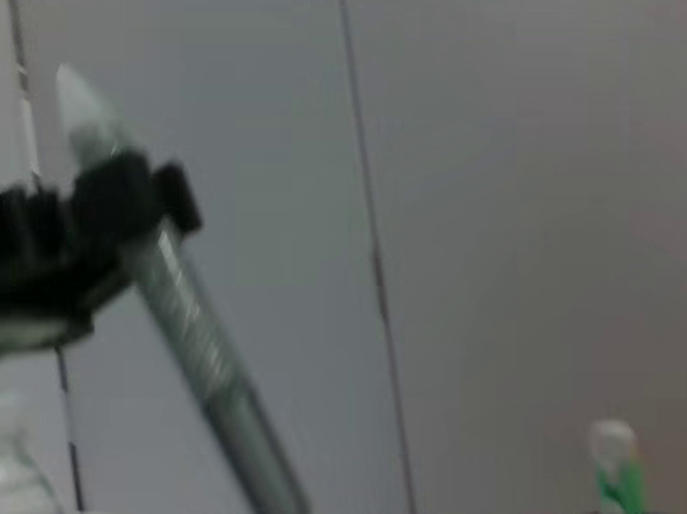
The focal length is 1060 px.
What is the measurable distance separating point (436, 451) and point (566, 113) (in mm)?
227

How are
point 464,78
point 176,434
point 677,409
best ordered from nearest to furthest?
point 677,409
point 464,78
point 176,434

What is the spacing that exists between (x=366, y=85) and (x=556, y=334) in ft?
0.647

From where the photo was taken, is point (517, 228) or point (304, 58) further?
point (304, 58)

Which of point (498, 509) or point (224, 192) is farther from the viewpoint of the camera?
point (224, 192)

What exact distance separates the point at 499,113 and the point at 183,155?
0.294 m

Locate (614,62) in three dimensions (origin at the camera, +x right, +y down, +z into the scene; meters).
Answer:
(0.139, -0.100, 0.550)

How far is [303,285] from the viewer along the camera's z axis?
0.732 m

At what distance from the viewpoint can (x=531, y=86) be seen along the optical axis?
0.585m

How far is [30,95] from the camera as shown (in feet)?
3.121

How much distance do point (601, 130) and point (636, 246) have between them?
0.206 ft

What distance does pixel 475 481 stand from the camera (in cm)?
64.8

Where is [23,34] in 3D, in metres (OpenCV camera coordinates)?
(-0.289, -0.202, 0.948)

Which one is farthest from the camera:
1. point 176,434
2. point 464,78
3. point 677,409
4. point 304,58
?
point 176,434

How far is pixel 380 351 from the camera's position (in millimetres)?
690

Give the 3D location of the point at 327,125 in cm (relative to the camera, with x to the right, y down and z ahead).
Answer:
(-1.0, -8.7, 69.8)

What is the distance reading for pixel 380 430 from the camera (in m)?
0.698

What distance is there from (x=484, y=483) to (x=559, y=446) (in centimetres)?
6.2

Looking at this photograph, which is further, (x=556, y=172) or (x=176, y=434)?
(x=176, y=434)

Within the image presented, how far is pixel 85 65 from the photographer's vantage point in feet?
2.904

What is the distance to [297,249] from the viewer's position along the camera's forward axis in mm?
730

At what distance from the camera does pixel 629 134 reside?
0.548 meters

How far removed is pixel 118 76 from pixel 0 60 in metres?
0.159
